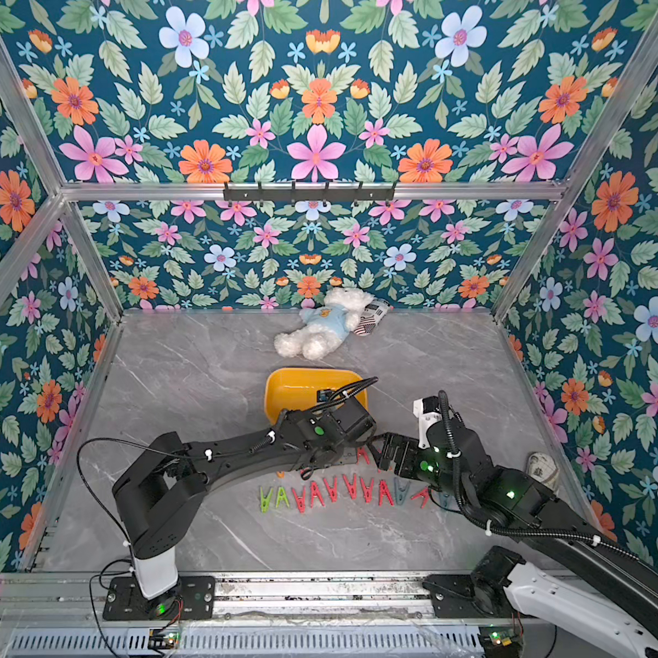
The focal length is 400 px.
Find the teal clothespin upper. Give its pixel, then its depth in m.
(401, 493), 0.869 m
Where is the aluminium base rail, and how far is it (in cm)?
(279, 596), 76.4 cm
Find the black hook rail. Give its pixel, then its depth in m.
(259, 193), 0.937 m
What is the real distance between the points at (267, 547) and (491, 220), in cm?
95.0
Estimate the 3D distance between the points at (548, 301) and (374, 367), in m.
0.481
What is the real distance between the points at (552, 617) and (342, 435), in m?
0.391
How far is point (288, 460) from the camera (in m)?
0.564
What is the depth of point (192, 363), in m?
1.106
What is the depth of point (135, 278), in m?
1.166
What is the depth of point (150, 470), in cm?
47.3
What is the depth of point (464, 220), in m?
1.036
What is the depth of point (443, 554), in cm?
80.4
